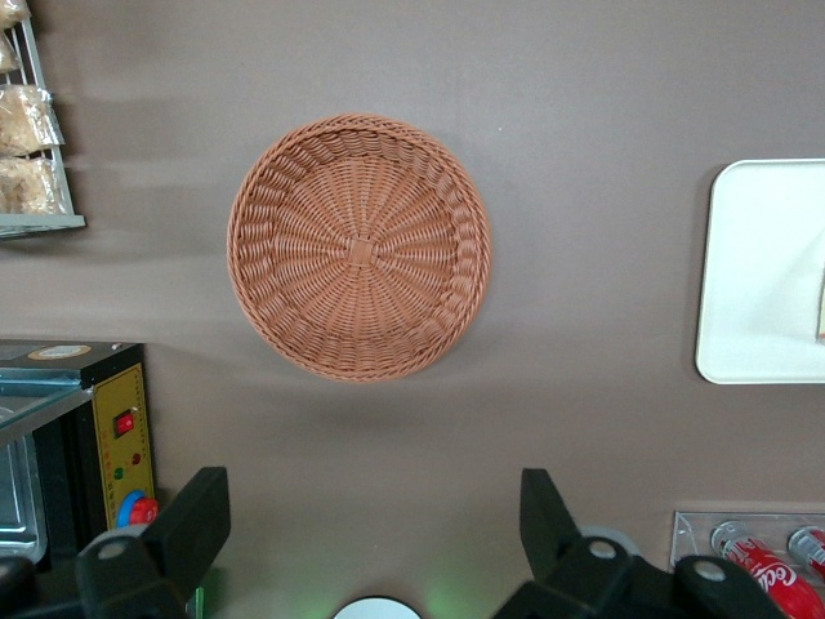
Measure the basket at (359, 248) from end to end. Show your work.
Real size ≈ 29.0 cm
Endpoints: (359, 115), (359, 381)
Size in the image = 381 - 115 = 266 px
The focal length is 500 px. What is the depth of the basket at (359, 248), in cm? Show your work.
Distance = focal length × real size / size in the image = 500 × 29.0 / 266 = 54.5 cm
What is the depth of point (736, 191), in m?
0.57
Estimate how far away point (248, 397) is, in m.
0.65
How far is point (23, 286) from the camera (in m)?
0.63
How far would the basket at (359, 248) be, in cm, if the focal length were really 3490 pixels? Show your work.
Distance = focal length × real size / size in the image = 3490 × 29.0 / 266 = 380.5 cm
